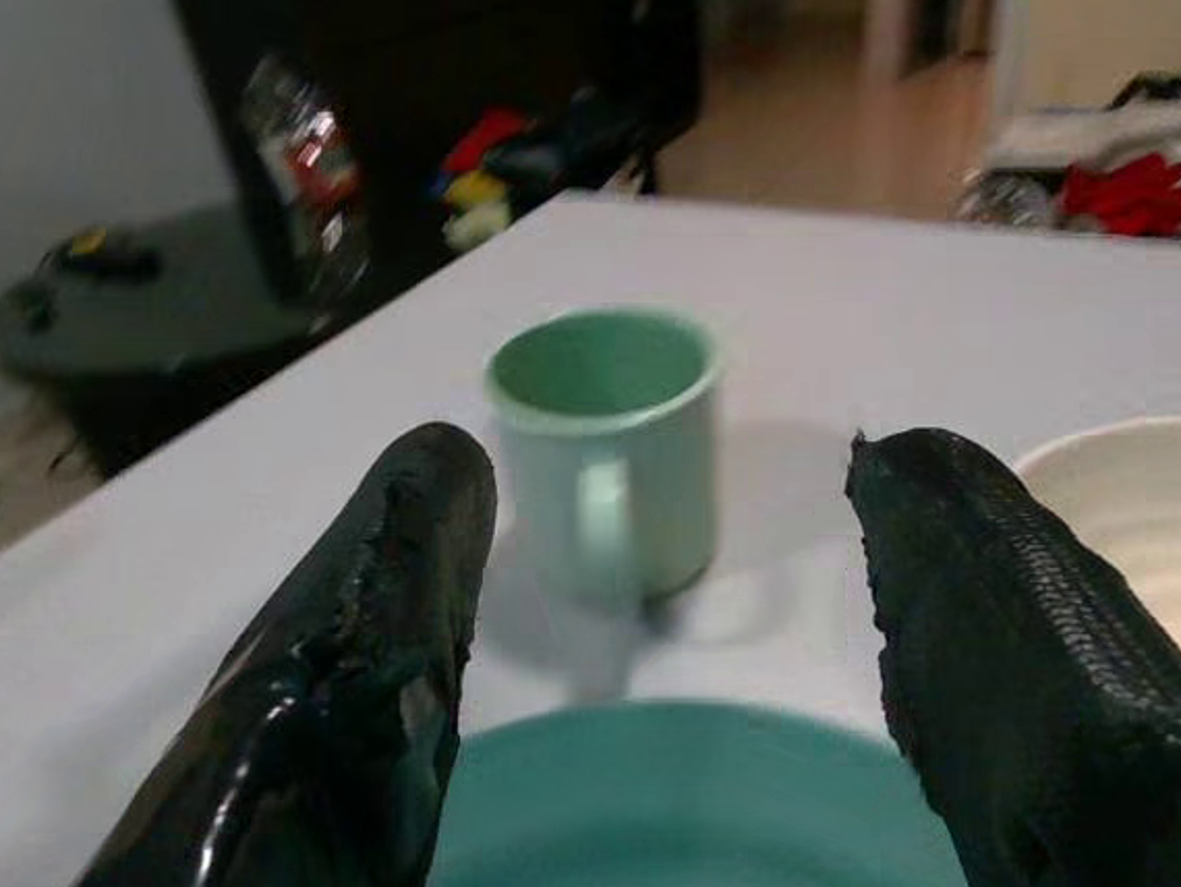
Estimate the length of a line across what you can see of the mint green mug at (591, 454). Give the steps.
Physical span ≈ 6.6 cm
Edges: (504, 454), (713, 454)
Apparent span = 713 − 504 = 209 px
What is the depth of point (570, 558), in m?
0.271
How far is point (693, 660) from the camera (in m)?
0.256
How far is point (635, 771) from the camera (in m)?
0.186
